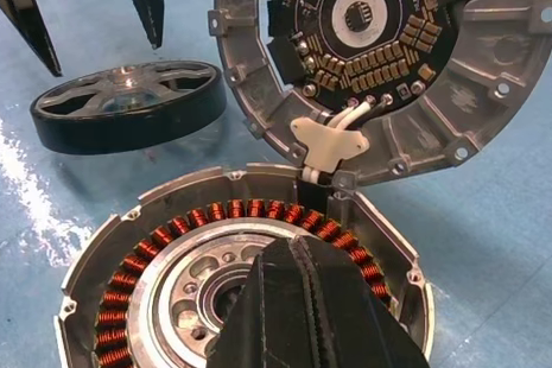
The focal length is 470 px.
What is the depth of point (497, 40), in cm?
11.0
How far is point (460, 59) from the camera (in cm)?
11.6
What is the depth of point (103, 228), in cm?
14.1
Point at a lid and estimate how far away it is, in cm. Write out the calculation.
Location: (410, 30)
Opposite edges: (220, 51), (550, 51)
Size in pixels = 550 - 220 = 330 px
Physical size ≈ 9.1 cm
Distance from the camera = focal length × physical size / size in pixels = 470 × 9.1 / 330 = 13.0 cm
